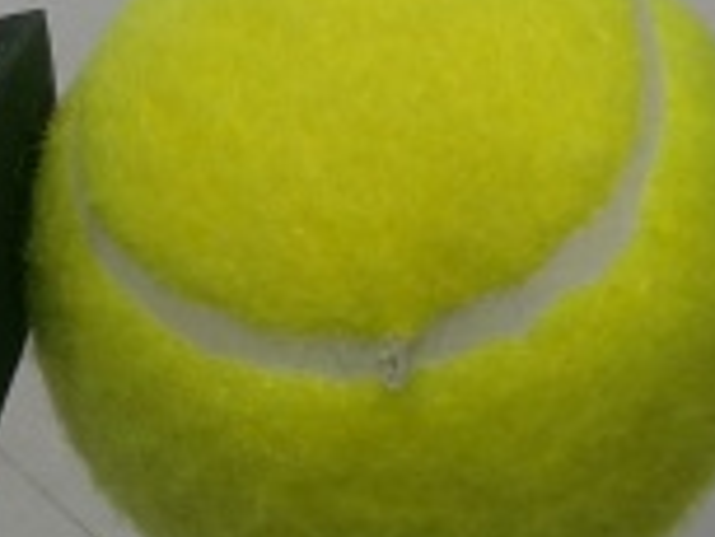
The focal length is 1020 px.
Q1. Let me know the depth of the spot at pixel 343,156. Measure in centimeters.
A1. Somewhere near 7.8 centimeters.

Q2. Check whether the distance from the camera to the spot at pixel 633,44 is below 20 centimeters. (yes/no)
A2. yes

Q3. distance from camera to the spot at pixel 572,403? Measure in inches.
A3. That's 3.1 inches.

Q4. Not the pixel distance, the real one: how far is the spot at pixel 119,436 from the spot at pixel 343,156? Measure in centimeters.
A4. 3.0 centimeters

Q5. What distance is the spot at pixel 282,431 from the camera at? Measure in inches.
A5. Somewhere near 3.1 inches.

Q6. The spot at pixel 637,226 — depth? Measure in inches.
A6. About 3.2 inches.

